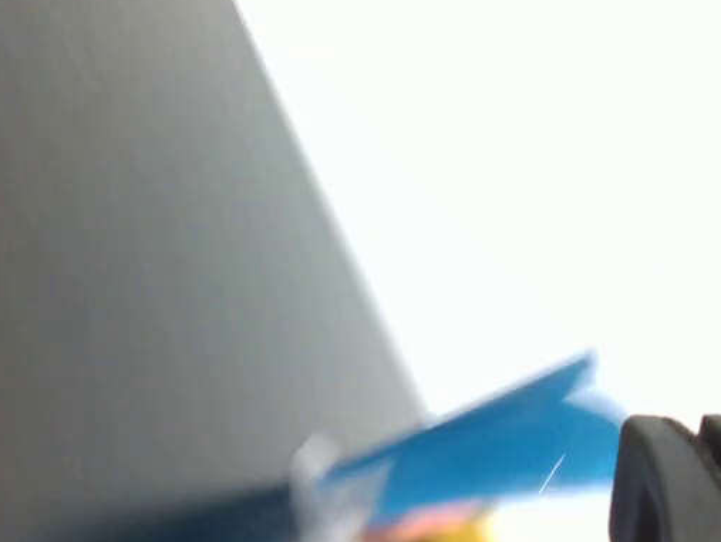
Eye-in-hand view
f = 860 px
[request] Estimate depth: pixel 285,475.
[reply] Around 31.3 centimetres.
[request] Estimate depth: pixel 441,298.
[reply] Around 71.9 centimetres.
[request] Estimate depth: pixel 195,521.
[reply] Around 23.9 centimetres.
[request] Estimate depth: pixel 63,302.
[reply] Around 21.3 centimetres.
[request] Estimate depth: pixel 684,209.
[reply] Around 68.8 centimetres.
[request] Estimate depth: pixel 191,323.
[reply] Around 27.7 centimetres.
